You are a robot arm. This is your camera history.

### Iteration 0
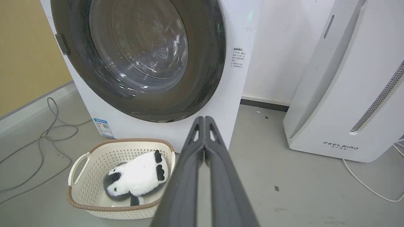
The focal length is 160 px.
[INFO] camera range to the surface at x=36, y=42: 82.7 centimetres.
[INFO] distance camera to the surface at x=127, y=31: 45.7 centimetres.
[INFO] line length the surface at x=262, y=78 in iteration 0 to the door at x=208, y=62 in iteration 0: 65.0 centimetres.
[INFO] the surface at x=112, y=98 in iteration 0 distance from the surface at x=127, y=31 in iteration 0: 22.3 centimetres.

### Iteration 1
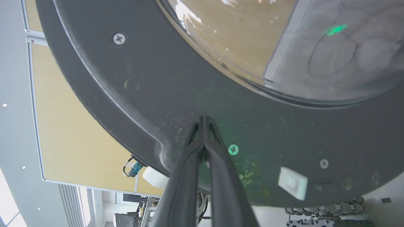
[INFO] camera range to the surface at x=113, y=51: 11.4 centimetres.
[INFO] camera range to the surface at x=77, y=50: 10.9 centimetres.
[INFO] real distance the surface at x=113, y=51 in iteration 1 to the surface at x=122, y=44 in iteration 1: 0.9 centimetres.
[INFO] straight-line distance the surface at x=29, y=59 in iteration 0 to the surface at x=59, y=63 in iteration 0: 16.5 centimetres.
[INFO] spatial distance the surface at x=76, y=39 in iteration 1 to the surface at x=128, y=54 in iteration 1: 3.8 centimetres.
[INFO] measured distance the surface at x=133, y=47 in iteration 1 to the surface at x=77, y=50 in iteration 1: 3.9 centimetres.
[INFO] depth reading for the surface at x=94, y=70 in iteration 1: 11.0 centimetres.
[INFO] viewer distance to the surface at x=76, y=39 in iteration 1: 11.0 centimetres.
